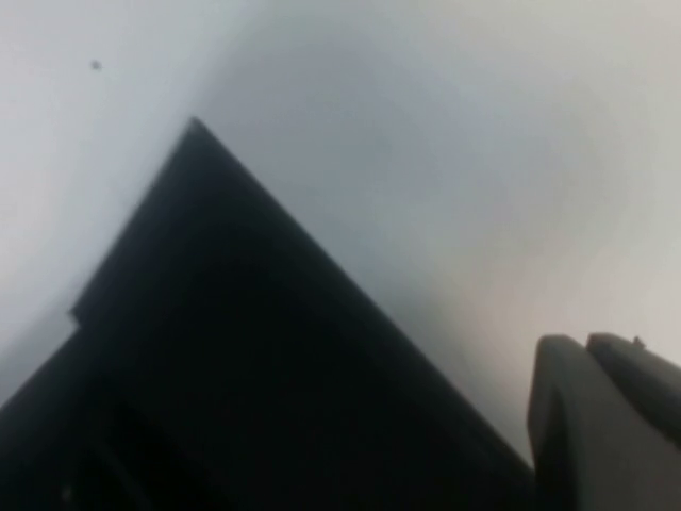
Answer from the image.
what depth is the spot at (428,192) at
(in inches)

8.9 in

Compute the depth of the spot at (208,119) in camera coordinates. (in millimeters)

242 mm

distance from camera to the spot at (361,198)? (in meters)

0.231 m

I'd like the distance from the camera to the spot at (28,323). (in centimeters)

24.7 cm

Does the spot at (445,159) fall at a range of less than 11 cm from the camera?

Nope

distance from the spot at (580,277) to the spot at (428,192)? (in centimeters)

5.9 cm

